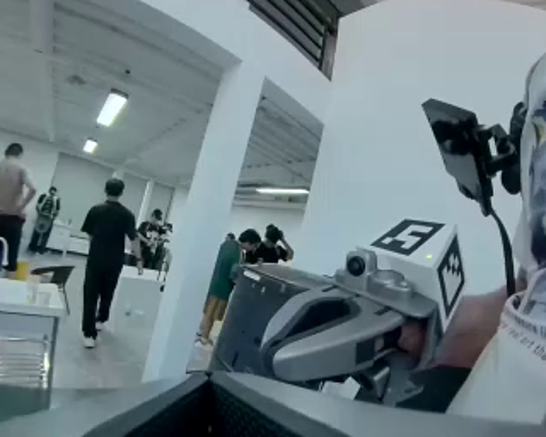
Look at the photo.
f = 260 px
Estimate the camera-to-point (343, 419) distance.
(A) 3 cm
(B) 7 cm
B
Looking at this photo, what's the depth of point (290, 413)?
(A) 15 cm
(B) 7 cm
B
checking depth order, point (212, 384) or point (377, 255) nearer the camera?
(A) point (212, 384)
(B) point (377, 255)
A
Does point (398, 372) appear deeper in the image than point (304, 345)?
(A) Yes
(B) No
A
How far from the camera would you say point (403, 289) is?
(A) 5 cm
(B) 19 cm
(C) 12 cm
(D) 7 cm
B
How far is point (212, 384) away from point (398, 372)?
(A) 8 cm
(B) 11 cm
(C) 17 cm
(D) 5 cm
C
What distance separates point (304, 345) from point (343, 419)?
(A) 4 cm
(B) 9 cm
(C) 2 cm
B
